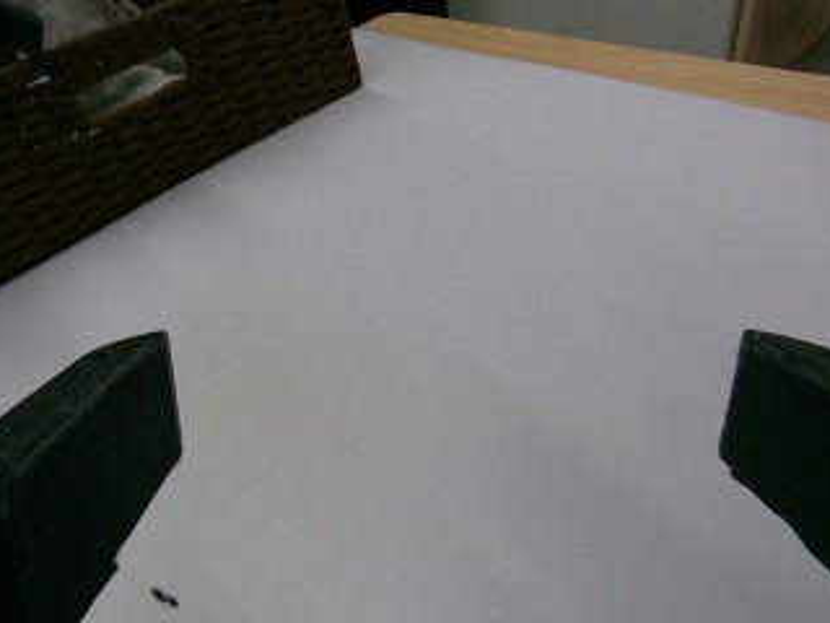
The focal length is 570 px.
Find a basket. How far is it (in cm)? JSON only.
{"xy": [107, 118], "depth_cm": 39.8}
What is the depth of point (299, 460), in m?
0.246
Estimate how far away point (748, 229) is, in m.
0.286
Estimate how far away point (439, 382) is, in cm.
26.0
